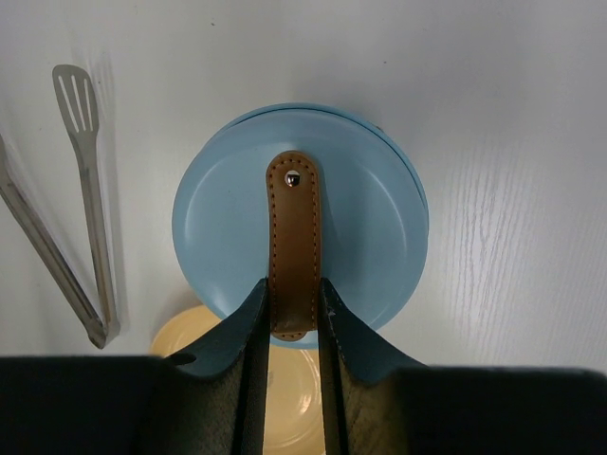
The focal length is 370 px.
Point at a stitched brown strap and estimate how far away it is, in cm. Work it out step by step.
Position in the image: (296, 250)
Edges: (292, 152), (296, 339)
Span in the image = sqrt((296 - 292)^2 + (339 - 152)^2) = 187 px
Physical span: about 7.5 cm
Distance from the camera = focal length * physical span / span in the image = 370 * 7.5 / 187 = 14.8 cm
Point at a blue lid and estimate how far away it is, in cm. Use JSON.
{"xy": [374, 199], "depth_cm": 14.3}
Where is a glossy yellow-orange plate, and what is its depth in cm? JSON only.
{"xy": [294, 408], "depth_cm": 37.6}
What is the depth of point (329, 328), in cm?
9.3
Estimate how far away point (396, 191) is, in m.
0.14
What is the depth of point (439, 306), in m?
0.32
